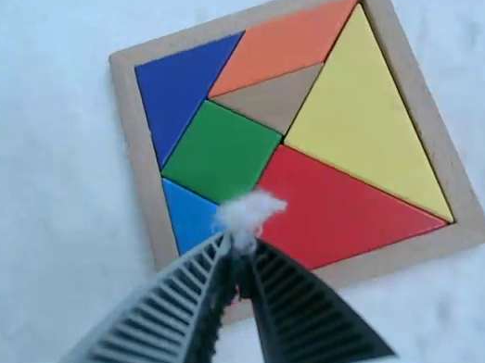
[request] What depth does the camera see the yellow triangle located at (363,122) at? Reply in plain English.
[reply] The depth of the yellow triangle located at (363,122) is 16.4 cm.
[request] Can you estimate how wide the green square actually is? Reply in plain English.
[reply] The width of the green square is 3.5 cm.
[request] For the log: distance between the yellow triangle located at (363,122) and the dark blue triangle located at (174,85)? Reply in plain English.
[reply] distance from the yellow triangle located at (363,122) to the dark blue triangle located at (174,85) is roughly 7.8 cm
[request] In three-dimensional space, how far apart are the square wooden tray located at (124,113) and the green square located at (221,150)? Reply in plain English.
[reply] The straight-line distance between the square wooden tray and the green square is 4.6 cm.
